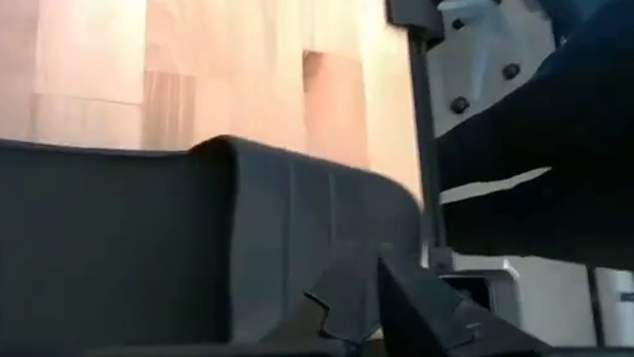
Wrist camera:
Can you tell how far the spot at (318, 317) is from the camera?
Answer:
About 65mm.
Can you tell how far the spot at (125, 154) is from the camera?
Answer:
About 179mm.
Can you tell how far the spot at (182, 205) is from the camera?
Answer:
About 177mm.
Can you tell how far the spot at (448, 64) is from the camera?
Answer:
About 1330mm.
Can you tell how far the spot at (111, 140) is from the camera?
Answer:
About 188mm.
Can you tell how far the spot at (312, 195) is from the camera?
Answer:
About 169mm.
